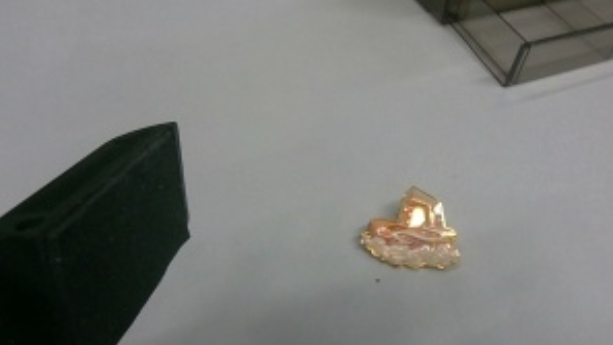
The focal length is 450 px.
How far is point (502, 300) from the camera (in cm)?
17.1
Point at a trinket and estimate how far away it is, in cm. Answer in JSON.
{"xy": [411, 230], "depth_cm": 18.0}
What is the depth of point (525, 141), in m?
0.229
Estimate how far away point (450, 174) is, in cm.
21.2
